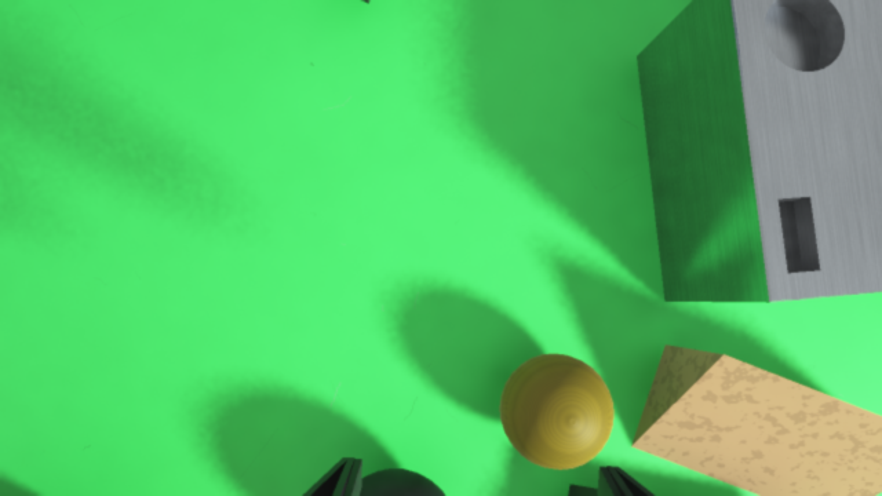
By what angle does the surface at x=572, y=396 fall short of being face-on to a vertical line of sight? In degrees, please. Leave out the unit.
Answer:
24
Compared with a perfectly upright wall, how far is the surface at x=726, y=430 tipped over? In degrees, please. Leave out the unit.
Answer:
45
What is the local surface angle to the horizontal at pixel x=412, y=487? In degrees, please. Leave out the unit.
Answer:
68
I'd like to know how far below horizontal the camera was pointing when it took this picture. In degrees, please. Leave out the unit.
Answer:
83
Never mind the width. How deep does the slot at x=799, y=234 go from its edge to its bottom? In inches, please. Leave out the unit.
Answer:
0.3
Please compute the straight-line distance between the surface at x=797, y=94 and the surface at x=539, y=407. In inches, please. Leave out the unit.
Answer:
4.7
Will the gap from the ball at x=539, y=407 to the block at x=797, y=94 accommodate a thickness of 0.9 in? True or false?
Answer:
True
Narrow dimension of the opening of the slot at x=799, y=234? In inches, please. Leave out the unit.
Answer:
0.4
